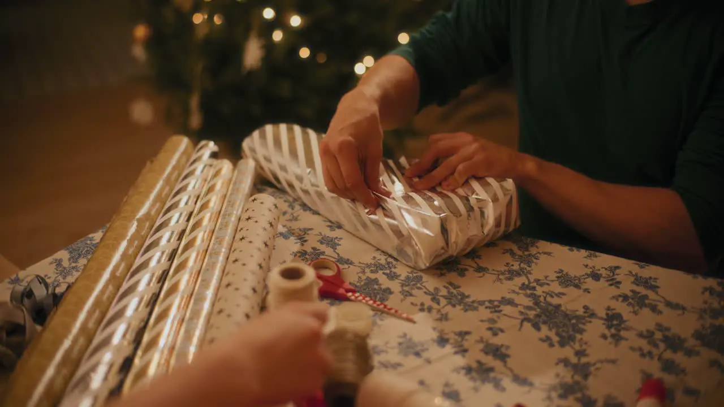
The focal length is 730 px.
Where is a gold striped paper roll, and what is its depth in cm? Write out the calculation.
Pixel: (179, 282)
Opposite edges: (126, 393), (227, 160)
Span in the image = sqrt((227 - 126)^2 + (393 - 160)^2) = 254 px
Physical span: about 31.6 cm
Depth = focal length * physical span / span in the image = 730 * 31.6 / 254 = 90.8 cm
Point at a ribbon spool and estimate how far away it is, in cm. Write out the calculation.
Pixel: (292, 285)
Opposite edges: (268, 293), (315, 277)
Span in the image = sqrt((315 - 268)^2 + (293 - 277)^2) = 50 px
Physical span: about 5.6 cm
Depth = focal length * physical span / span in the image = 730 * 5.6 / 50 = 81.8 cm
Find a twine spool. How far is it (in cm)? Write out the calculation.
Pixel: (346, 366)
Opposite edges: (340, 406), (352, 330)
Span in the image = sqrt((352 - 340)^2 + (406 - 330)^2) = 77 px
Physical span: about 8.5 cm
Depth = focal length * physical span / span in the image = 730 * 8.5 / 77 = 80.6 cm
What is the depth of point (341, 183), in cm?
110.1
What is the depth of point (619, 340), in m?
0.909
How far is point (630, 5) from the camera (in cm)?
118.0
